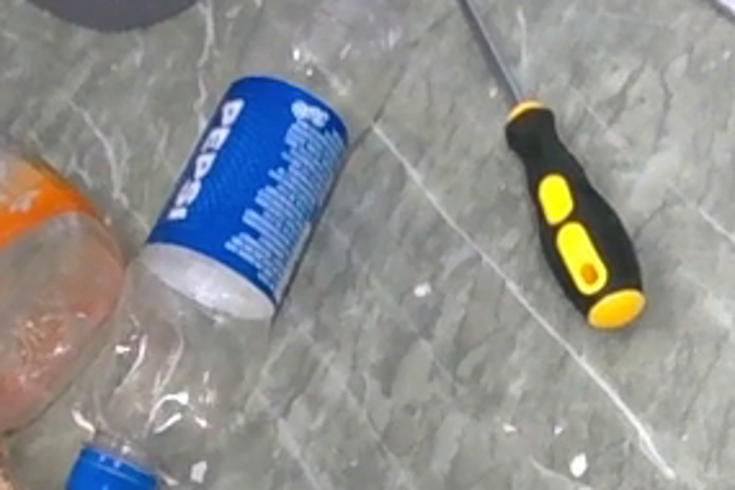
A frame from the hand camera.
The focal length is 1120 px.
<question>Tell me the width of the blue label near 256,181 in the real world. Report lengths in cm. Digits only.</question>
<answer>5.0</answer>
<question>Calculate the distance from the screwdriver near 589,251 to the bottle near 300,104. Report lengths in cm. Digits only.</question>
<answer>12.1</answer>
